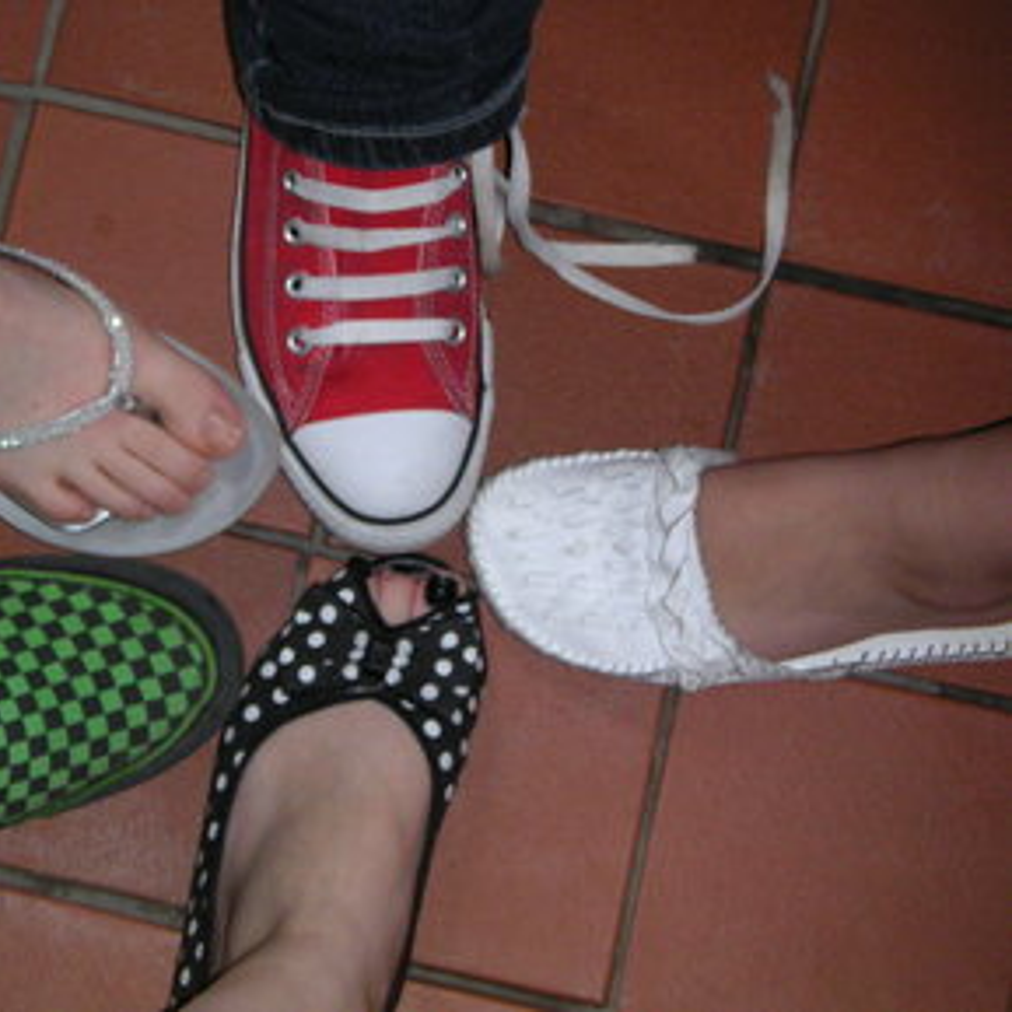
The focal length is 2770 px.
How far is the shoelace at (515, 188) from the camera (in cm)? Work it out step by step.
Opposite edges: (286, 292), (791, 187)
Physical size ≈ 20.6 cm
Size in the image = √((791 - 286)² + (292 - 187)²) = 516 px
Distance = focal length · physical size / size in the image = 2770 · 20.6 / 516 = 110.6 cm
